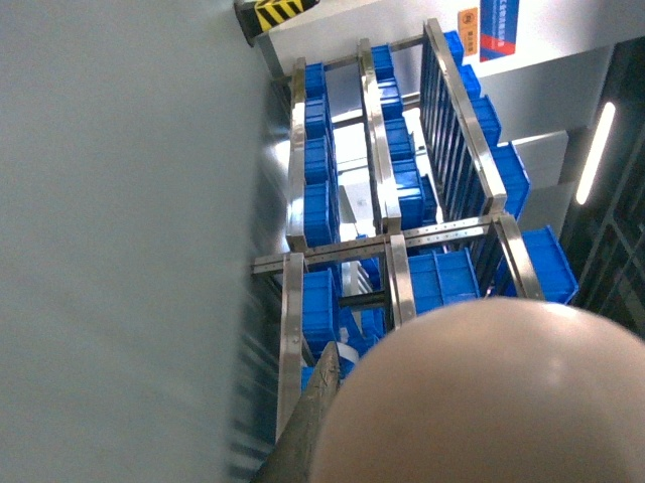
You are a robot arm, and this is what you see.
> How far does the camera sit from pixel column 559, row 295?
~1.720 m
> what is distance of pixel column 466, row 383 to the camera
~0.071 m
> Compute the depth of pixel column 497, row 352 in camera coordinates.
~0.073 m
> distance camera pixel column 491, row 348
~0.074 m
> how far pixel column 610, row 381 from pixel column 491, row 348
~0.019 m
